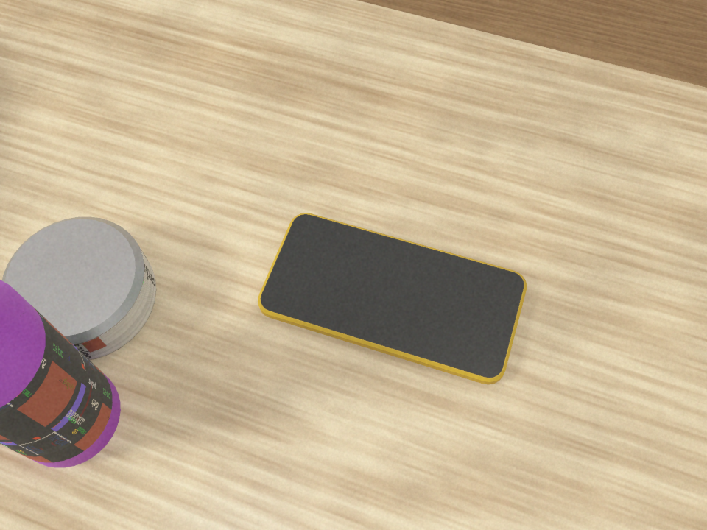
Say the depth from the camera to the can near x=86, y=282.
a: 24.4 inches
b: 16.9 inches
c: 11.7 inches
b: 16.9 inches

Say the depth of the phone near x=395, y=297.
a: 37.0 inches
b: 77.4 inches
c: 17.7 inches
c: 17.7 inches

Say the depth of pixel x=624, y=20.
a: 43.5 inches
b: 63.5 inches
b: 63.5 inches

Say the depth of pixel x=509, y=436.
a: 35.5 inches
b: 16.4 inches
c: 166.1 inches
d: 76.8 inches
b: 16.4 inches

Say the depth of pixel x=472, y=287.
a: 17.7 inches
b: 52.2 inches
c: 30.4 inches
a: 17.7 inches

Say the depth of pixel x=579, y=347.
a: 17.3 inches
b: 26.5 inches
a: 17.3 inches

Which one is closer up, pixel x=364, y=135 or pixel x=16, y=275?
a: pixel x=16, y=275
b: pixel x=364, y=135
a: pixel x=16, y=275

